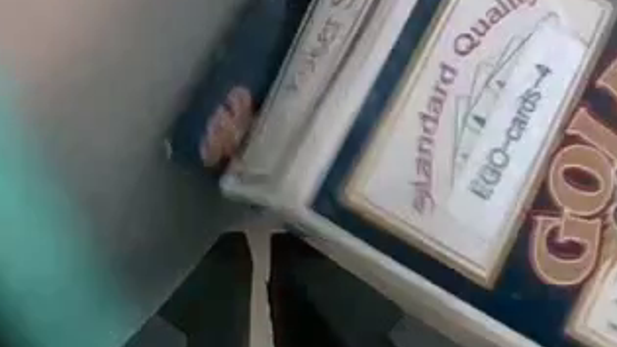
**Question:** Checking: how far is pixel column 202, row 197 from my camera right now in centimetres? Leave out the unit.
**Answer:** 12.4

**Question:** Is the separation between the card box located at column 539, row 171 and the camera under 6 centimeters?
**Answer:** no

**Question:** Estimate the distance that separates pixel column 163, row 324 and the card box located at column 539, row 171. Answer in centimetres. Leave out the unit.
**Answer:** 6.3

**Question:** Give an estimate of the distance between pixel column 576, row 200 and pixel column 523, row 67. Answer in centimetres. Leave out the unit.
**Answer:** 2.2

**Question:** What depth would a depth sensor at the camera report for pixel column 198, row 244 in centimetres? Leave out the unit.
**Answer:** 12.2

**Question:** Do you think pixel column 163, row 324 or pixel column 576, row 200 is closer to the camera?
**Answer:** pixel column 163, row 324

**Question:** depth of pixel column 255, row 28
Answer in centimetres. Leave out the unit.
**Answer:** 12.1

